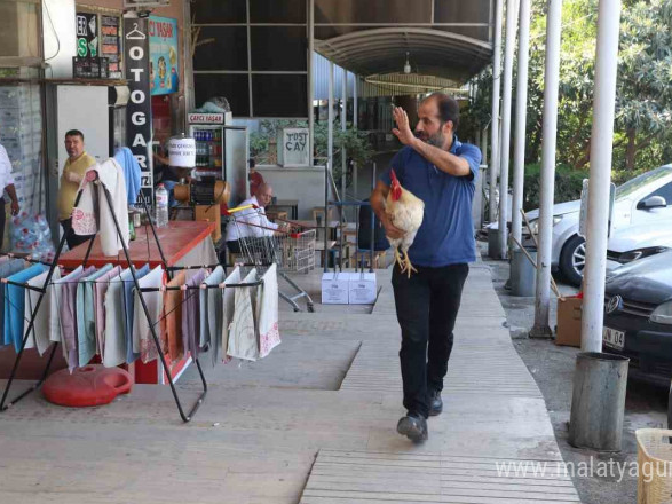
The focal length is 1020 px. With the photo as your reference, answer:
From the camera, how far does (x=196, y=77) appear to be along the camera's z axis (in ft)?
59.0

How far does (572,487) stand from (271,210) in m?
10.4

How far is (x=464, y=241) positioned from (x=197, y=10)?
1333cm

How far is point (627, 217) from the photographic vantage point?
12.8 metres

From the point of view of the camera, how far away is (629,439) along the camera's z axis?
6.46 metres

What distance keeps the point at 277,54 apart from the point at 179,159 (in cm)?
652

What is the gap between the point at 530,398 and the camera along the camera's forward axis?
6.33 meters

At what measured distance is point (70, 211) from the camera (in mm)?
9429

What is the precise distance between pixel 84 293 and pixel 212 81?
12601mm

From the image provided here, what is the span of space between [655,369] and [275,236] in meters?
4.45

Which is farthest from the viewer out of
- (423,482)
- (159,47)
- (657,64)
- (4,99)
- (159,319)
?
(657,64)

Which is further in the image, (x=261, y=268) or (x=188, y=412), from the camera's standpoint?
(x=261, y=268)

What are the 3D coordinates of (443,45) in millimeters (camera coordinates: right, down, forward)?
(1960, -3770, 18650)

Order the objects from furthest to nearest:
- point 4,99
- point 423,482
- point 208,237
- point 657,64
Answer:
point 657,64 → point 4,99 → point 208,237 → point 423,482

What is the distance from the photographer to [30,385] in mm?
6493

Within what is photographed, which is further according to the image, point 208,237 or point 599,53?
point 208,237

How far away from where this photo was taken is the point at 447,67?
24.1 m

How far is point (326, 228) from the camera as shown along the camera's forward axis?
1167 cm

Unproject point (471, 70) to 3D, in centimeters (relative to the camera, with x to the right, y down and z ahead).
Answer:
(299, -402, 2268)

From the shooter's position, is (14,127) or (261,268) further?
(14,127)

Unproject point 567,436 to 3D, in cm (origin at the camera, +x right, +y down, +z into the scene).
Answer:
(141, 113, 628)

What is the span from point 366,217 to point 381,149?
13.8m

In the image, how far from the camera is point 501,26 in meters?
17.4
